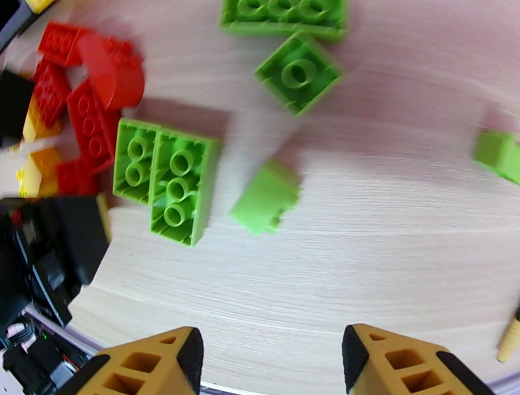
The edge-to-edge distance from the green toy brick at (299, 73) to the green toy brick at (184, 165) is 3.8cm.
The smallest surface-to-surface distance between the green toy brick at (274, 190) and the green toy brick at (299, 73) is 2.7cm.
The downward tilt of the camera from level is 70 deg.
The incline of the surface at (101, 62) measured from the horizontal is 1 deg.
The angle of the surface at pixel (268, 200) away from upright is 89 deg.
